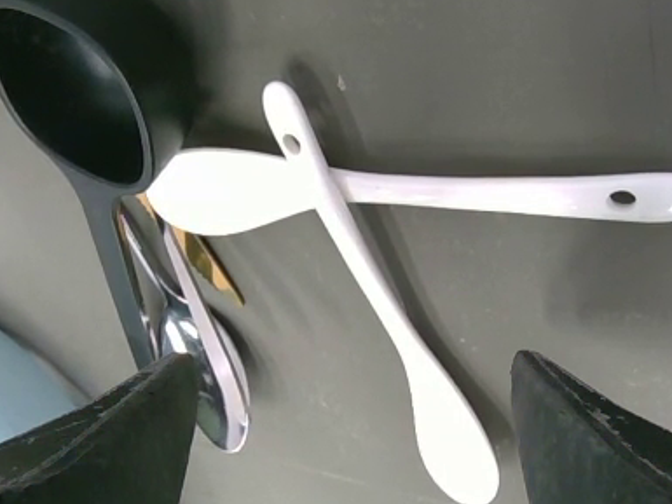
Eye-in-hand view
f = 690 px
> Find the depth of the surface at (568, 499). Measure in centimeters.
That's 11 cm.
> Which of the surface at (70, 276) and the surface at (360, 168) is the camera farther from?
The surface at (70, 276) is farther.
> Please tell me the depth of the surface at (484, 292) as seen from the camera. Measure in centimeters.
It's about 16 cm away.
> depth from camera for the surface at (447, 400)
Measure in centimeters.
18 cm from the camera.
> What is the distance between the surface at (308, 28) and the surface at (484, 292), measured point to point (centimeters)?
Estimated: 7 cm.
